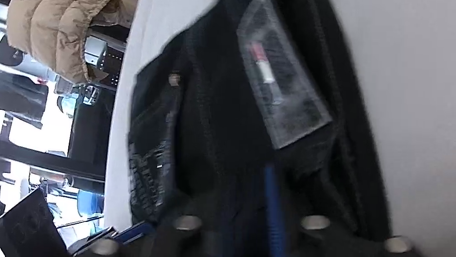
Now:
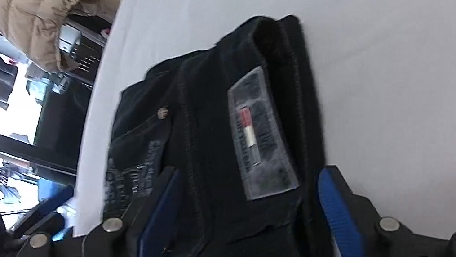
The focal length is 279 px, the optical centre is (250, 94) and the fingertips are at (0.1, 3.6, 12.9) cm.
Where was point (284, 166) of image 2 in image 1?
[309, 96]
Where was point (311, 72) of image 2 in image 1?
[328, 2]
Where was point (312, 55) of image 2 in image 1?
out of view
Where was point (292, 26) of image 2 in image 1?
out of view
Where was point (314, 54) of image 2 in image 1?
out of view
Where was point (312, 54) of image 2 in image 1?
out of view
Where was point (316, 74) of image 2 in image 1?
[334, 3]
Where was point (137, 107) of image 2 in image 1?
[151, 83]
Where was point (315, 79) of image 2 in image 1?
[334, 8]
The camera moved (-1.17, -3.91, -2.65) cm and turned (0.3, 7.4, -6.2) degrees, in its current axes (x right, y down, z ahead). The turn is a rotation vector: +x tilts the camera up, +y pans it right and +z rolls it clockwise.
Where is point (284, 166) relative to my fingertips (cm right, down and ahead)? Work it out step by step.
Same point in image 1: (309, 96)
Lens distortion: small
Corrected for the turn = (309, 96) rotated by (-0.3, -7.4, 6.2) degrees = (272, 102)
Shift in y = 102 - 166 = -64 px
Pixels from centre = 102 - 94 = 8 px
Depth = (focal length * move down - pixels from centre * move ahead) / shift = (279 * (-3.91) - 8 * (-2.65)) / (-64) = (-1090.89 - (-21.2)) / (-64) = -1069.69 / (-64) = 16.7 cm
Right of the camera = (x - centre x) * depth / focal length = (284 - 250) * 16.7 / 279 = 2.0 cm
Down from the camera = (y - centre y) * depth / focal length = (166 - 94) * 16.7 / 279 = 4.3 cm
Offset = (right, down, depth) - fingertips = (2.0, 4.3, 16.7) - (0.1, 3.6, 12.9) = (1.9, 0.7, 3.8) cm
Would closing now pinch that exact spot? no
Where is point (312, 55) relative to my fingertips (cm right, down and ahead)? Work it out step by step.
Same point in image 1: out of view, so can't triangulate
Depth: about 21.9 cm
Right of the camera: about 5.0 cm
Down from the camera: about -3.2 cm
Offset = (right, down, depth) - fingertips = (5.0, -3.2, 21.9) - (0.1, 3.6, 12.9) = (4.9, -6.8, 9.0) cm
Would closing now pinch that exact spot? no
